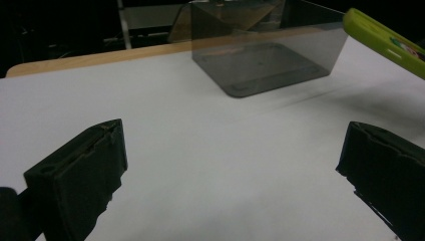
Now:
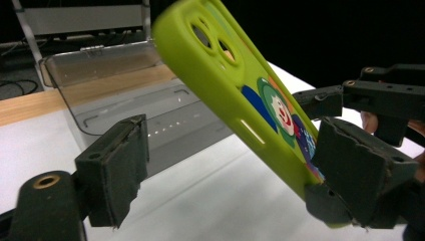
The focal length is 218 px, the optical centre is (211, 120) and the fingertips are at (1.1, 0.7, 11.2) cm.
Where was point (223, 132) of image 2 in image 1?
[318, 73]
